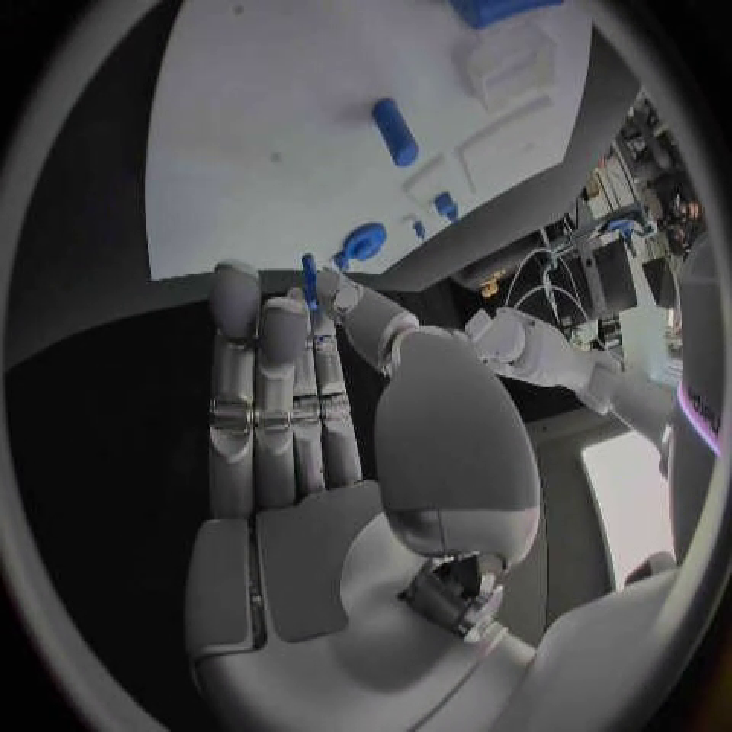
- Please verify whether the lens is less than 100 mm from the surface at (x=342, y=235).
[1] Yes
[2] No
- [2] No
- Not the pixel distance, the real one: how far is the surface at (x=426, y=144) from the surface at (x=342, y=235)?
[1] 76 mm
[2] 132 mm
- [2] 132 mm
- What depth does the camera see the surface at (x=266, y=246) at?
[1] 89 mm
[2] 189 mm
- [2] 189 mm
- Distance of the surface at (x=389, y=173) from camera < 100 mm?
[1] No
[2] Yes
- [1] No
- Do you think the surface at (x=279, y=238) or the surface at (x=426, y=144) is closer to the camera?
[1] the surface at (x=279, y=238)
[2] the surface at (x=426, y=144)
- [2] the surface at (x=426, y=144)
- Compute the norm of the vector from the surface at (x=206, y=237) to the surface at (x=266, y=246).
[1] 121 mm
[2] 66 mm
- [2] 66 mm
